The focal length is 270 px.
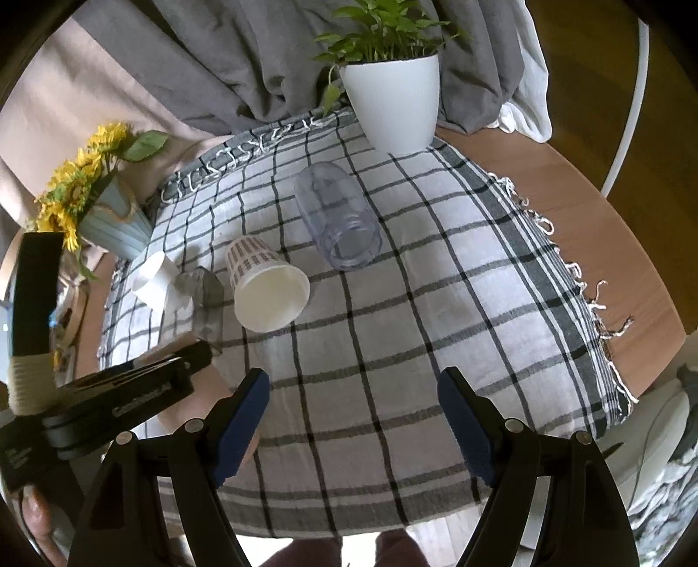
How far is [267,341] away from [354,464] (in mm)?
143

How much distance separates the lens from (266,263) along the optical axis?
0.220 metres

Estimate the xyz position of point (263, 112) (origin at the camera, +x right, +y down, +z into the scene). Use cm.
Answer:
(-17.2, -36.1, 40.5)

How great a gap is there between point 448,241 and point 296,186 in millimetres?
175

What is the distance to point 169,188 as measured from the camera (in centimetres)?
44.8

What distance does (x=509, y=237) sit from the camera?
24.9cm

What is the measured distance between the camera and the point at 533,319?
0.205 metres

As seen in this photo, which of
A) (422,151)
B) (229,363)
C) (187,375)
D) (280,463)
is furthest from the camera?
(422,151)

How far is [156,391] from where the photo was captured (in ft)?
0.324

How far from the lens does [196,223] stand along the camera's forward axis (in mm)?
393

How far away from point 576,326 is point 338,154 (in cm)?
40.1

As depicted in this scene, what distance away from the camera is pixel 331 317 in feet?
0.834

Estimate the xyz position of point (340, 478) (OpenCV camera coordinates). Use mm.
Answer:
(-10, 145, 183)

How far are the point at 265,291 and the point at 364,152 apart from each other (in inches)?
11.12

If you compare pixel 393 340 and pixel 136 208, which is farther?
pixel 136 208

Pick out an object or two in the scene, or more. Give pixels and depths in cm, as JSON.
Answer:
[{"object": "pink cup", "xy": [203, 392], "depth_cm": 16.3}]

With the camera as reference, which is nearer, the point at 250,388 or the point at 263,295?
the point at 250,388

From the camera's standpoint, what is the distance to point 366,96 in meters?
0.273
